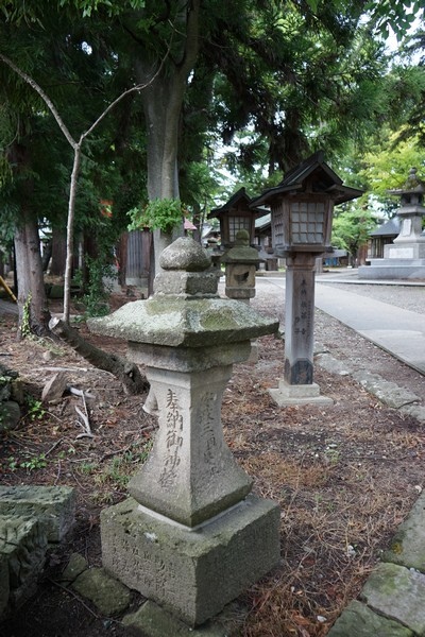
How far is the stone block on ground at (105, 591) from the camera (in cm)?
210.0
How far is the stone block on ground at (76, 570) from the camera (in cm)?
221.5
